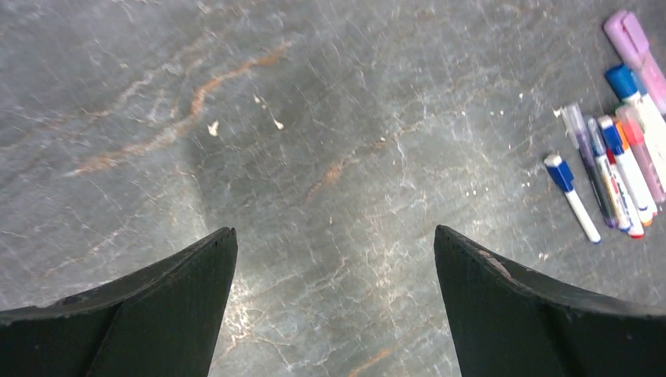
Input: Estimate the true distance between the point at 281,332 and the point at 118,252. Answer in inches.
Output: Approximately 5.4 inches.
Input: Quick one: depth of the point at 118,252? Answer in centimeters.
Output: Approximately 23.8 centimeters.
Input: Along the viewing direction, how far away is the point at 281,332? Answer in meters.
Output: Approximately 0.276 meters.
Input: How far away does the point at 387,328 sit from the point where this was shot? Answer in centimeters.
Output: Approximately 30.0 centimeters.
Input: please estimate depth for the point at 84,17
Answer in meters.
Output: Approximately 0.220 meters.
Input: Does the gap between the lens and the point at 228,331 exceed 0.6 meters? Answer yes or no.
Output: No.
